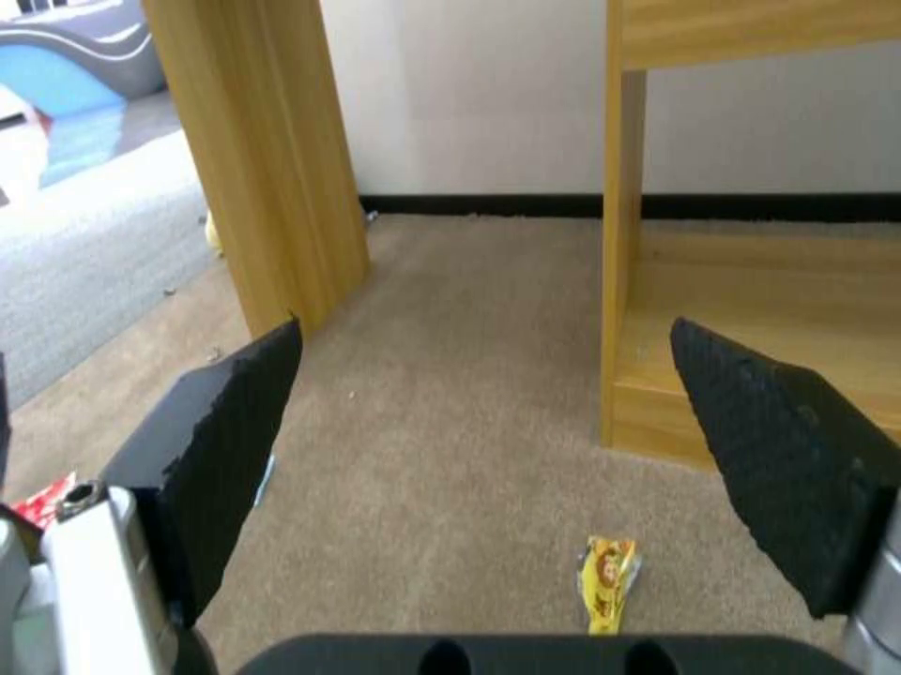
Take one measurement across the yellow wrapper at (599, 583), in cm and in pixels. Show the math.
Physical size: about 5.2 cm
Opposite edges: (579, 578), (628, 592)
Apparent size = sqrt((628 - 579)^2 + (592 - 578)^2) = 51 px
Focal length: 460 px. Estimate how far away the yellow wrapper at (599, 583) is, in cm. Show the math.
Depth = focal length * physical size / apparent size = 460 * 5.2 / 51 = 46.9 cm
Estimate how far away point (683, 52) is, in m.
0.43
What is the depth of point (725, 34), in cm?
40.9
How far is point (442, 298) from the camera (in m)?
1.04
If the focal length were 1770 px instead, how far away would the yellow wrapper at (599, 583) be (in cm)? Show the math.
Depth = focal length * physical size / apparent size = 1770 * 5.2 / 51 = 180.5 cm
